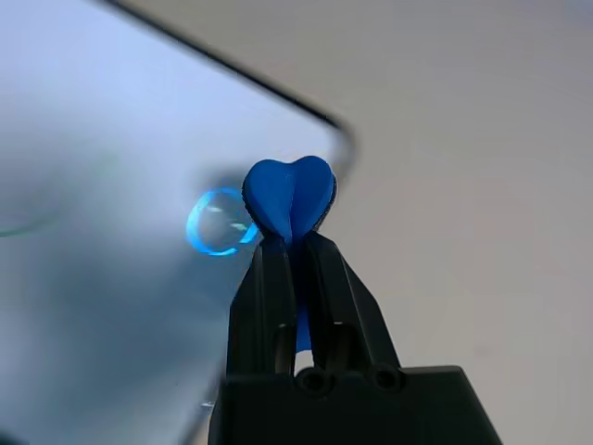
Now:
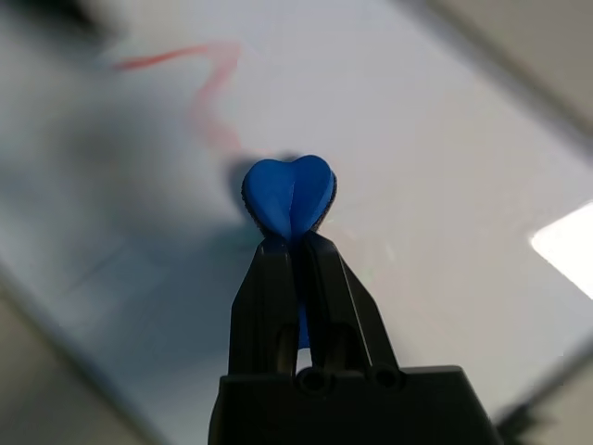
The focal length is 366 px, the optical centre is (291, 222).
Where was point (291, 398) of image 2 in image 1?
on the gripper
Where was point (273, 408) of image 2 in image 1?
on the gripper
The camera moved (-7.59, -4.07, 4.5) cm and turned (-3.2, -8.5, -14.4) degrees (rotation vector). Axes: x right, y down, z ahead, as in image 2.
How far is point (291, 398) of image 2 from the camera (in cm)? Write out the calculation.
In image 1: it moves with the camera, so can't triangulate
Depth ≈ 6.3 cm
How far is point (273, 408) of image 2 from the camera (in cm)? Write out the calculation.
In image 1: it moves with the camera, so can't triangulate
Depth ≈ 6.2 cm
